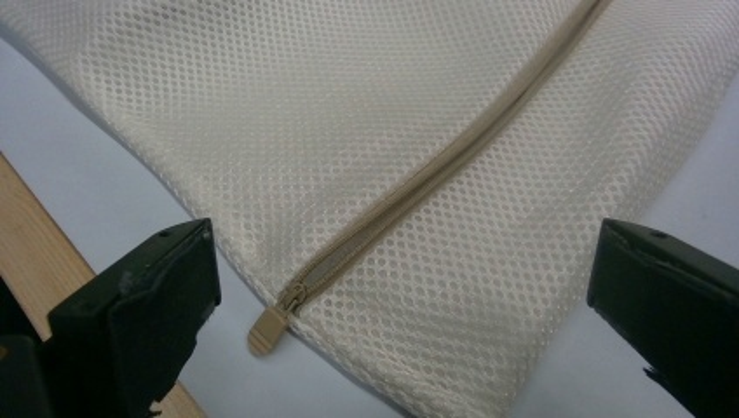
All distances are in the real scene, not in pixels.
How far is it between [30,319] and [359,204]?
137mm

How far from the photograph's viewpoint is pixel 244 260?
141mm

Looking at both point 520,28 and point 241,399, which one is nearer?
point 241,399

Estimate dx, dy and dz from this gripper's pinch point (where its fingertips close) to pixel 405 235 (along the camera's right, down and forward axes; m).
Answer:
(0.005, 0.001, 0.027)

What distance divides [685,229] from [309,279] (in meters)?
0.151

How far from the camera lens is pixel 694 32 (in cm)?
18.2

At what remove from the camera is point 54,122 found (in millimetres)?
181

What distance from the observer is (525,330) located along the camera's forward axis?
12.7 centimetres

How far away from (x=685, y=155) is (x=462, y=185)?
105mm

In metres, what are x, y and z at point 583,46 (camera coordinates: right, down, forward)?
(0.107, -0.082, 0.187)

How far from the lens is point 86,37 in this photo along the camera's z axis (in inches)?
6.99

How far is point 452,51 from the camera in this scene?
0.184 metres

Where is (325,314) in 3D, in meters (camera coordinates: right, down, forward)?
(-0.015, 0.035, 0.129)

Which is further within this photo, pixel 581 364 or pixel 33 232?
pixel 33 232

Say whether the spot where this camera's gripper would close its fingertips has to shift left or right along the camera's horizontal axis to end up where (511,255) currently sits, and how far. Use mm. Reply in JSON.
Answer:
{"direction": "right", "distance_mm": 43}

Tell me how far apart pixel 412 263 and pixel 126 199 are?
0.406 feet

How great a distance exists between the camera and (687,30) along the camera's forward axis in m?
0.182

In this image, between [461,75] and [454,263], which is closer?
[454,263]

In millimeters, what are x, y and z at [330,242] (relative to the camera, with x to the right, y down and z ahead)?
(-14, 12, 137)

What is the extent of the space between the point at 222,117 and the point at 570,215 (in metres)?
0.152

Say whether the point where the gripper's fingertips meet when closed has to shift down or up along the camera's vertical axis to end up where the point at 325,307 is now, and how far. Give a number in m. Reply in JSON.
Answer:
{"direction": "down", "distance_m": 0.025}

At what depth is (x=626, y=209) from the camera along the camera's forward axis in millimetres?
148

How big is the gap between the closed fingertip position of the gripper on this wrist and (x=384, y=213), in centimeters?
3.3

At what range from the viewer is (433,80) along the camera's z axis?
0.176 meters

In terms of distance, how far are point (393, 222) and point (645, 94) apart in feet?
0.428
